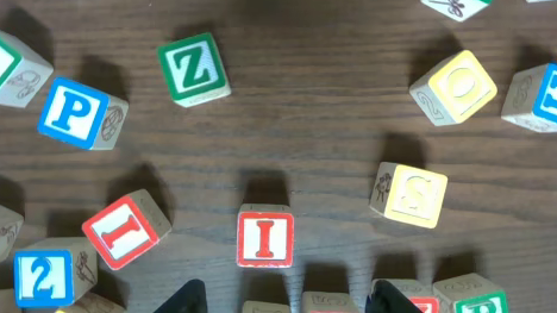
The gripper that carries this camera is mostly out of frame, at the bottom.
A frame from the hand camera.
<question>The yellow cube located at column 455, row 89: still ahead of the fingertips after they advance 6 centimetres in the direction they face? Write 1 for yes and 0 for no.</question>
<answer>1</answer>
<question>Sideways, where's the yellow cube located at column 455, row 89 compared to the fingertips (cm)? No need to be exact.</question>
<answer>9 centimetres right.</answer>
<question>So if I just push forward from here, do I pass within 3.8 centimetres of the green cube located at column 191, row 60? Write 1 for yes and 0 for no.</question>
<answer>0</answer>
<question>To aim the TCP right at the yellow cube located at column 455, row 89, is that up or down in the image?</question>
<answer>Up.</answer>
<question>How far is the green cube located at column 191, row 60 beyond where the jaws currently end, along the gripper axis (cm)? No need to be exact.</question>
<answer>13 centimetres.</answer>
